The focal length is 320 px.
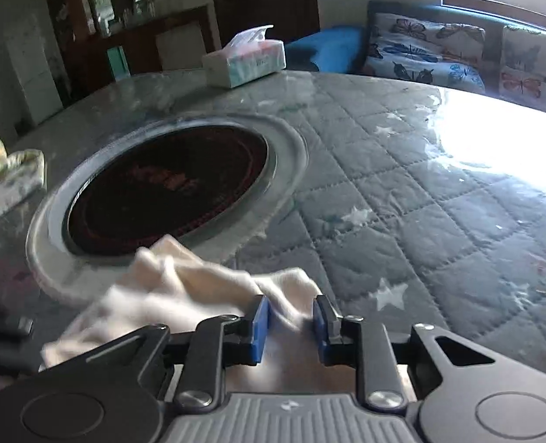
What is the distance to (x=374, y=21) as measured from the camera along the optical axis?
1.459 metres

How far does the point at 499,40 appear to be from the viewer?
1137mm

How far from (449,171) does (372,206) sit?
9.0cm

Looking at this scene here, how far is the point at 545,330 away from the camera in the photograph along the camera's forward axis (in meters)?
0.133

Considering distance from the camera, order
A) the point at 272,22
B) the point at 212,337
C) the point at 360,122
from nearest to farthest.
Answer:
the point at 212,337 → the point at 360,122 → the point at 272,22

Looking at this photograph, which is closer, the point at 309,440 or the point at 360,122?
the point at 309,440

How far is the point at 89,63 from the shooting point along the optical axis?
328.8cm

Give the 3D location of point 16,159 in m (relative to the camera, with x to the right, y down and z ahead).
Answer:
(-0.461, -0.112, 0.439)

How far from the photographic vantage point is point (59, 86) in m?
3.382

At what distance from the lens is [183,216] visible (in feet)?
0.893

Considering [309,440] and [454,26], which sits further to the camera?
[454,26]

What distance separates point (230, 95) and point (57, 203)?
0.302 m

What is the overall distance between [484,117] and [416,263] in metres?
0.276

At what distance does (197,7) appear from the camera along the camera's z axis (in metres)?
2.095

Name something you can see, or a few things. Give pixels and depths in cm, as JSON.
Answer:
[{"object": "tissue box", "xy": [246, 60], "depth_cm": 48.5}, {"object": "round dark hotplate", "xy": [168, 186], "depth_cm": 31.4}, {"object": "cream cloth", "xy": [185, 286], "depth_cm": 16.8}]

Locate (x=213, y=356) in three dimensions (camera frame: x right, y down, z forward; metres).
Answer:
(-0.015, 0.033, 0.073)

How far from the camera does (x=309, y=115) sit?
38.3 cm

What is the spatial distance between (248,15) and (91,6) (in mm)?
2603
